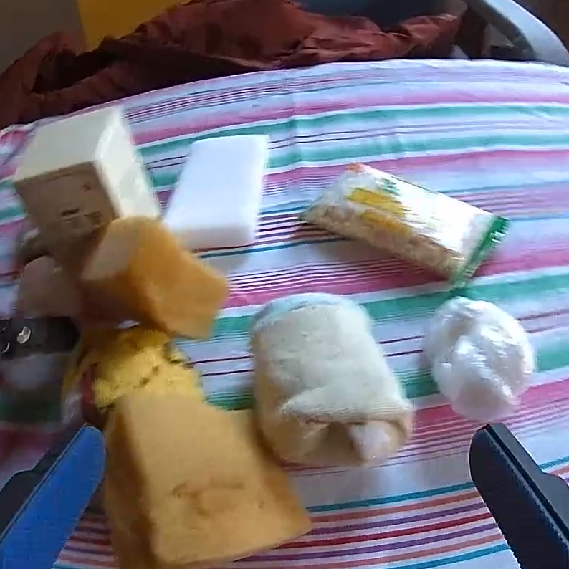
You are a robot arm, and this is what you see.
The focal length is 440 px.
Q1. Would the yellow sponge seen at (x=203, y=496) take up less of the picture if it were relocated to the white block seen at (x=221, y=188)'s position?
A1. Yes

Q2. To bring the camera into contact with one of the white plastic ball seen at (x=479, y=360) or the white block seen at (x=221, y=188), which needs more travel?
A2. The white block

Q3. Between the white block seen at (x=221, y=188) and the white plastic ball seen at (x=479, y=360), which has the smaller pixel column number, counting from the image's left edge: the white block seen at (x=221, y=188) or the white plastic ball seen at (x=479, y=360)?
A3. The white block

